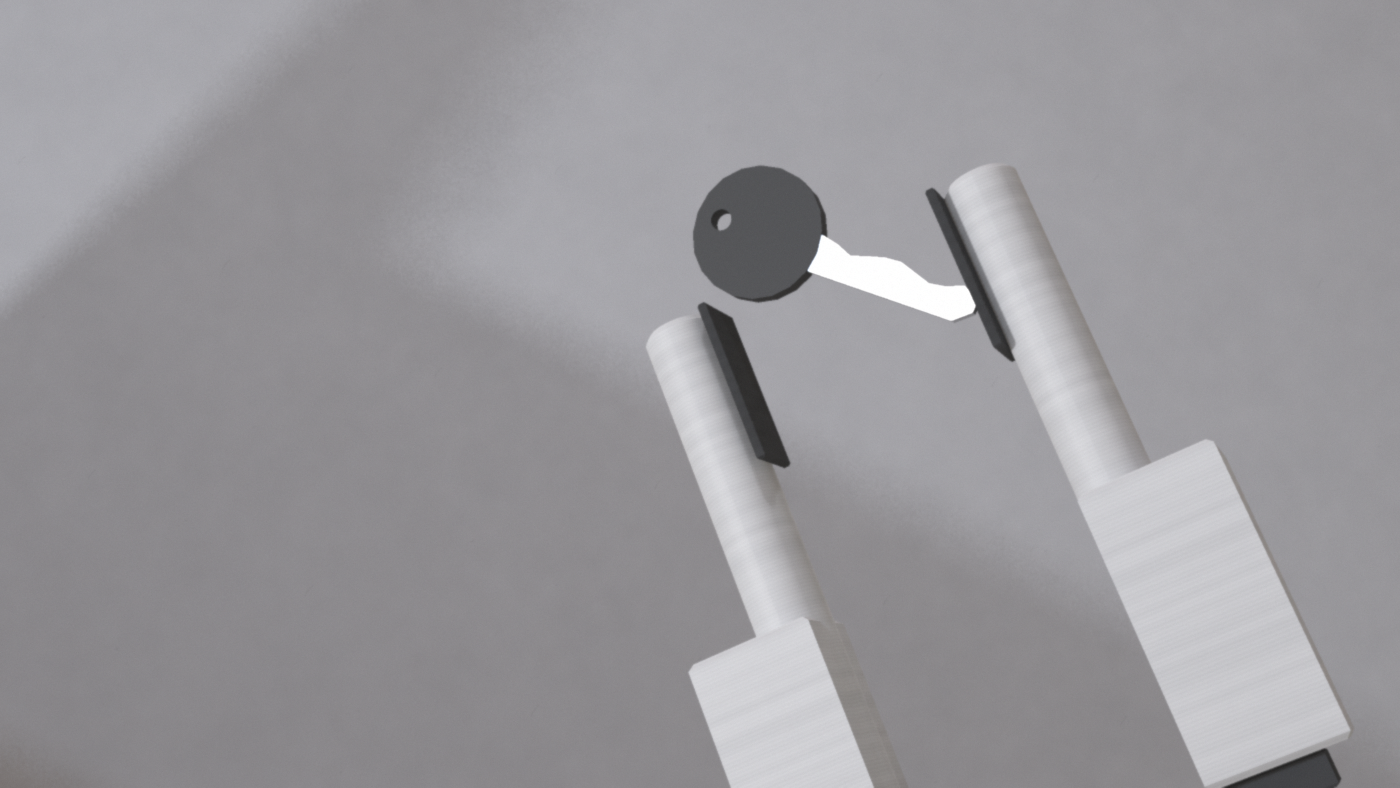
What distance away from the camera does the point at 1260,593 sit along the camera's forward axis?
0.282 meters

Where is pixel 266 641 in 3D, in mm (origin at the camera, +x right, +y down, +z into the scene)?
(-314, 179, 1313)

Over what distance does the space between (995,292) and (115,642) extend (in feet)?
3.695

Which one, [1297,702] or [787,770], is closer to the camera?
[1297,702]

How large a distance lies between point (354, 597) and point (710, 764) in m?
0.286

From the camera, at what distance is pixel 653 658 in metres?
1.310

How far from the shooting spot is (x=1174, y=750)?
1.292 metres

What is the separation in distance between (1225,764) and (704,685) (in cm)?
8.7

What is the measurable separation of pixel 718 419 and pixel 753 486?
0.045 feet

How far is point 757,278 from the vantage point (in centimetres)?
33.0

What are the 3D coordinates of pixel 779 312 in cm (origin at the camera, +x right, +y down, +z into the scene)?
(6.1, -6.2, 138.8)

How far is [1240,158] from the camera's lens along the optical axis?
1427 mm

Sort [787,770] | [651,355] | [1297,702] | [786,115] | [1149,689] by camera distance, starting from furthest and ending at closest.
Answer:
[786,115], [1149,689], [651,355], [787,770], [1297,702]

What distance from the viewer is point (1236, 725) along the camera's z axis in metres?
0.280

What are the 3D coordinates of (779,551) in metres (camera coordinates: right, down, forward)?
(0.014, 0.027, 0.316)

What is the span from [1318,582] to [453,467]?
0.642m

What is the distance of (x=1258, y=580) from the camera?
0.283 metres

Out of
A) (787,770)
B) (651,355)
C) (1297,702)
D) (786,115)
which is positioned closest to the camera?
(1297,702)

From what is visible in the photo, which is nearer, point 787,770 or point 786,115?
point 787,770

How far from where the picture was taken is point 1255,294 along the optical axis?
1393mm

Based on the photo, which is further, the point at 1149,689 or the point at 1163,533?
the point at 1149,689

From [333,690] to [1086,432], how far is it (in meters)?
1.076

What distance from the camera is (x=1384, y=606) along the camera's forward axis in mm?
1322
